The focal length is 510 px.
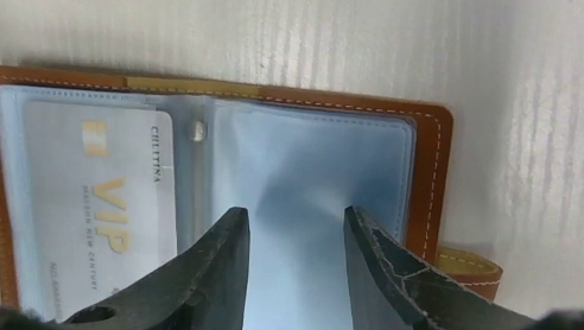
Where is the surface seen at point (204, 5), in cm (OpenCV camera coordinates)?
(-2.7, -4.9, 15.8)

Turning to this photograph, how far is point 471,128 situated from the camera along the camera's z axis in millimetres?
141

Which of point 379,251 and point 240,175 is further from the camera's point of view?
point 240,175

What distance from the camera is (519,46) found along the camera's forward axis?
132 millimetres

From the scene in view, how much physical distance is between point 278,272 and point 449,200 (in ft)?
0.195

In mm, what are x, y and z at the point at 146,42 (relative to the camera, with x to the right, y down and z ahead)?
(-47, -40, 167)

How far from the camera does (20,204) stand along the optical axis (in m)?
0.174

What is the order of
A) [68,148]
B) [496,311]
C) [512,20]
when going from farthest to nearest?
[68,148] → [512,20] → [496,311]

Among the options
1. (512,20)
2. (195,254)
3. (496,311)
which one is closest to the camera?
(496,311)

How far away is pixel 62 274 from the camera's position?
0.580 ft

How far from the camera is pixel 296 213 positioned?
0.530 feet

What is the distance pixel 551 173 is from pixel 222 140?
3.76 inches

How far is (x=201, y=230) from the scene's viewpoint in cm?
16.7

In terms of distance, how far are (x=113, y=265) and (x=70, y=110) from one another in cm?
5.2

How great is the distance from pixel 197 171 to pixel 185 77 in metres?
0.031

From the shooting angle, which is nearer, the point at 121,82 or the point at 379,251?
the point at 379,251

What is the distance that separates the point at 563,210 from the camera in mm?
138

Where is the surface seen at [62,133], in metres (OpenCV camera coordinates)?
(-0.071, -0.010, 0.159)

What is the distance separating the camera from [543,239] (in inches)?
5.58

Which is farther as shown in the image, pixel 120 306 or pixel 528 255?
pixel 528 255

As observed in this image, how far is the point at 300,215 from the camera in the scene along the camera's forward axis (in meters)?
0.161

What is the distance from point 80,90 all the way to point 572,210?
0.145m

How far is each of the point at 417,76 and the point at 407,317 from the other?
8.8 centimetres
